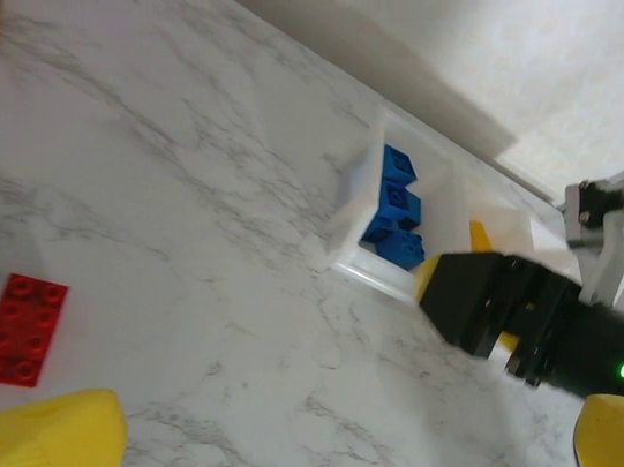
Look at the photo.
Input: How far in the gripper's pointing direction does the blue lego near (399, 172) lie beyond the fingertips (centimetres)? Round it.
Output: 38 centimetres.
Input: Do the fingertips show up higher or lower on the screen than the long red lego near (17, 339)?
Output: Lower.
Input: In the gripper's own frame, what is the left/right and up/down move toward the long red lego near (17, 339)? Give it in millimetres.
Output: 187 millimetres left, then 82 millimetres down.
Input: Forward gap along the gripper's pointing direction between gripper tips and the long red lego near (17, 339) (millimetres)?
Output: 129 millimetres.
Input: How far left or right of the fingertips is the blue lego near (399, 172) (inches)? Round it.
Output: 2 inches right.
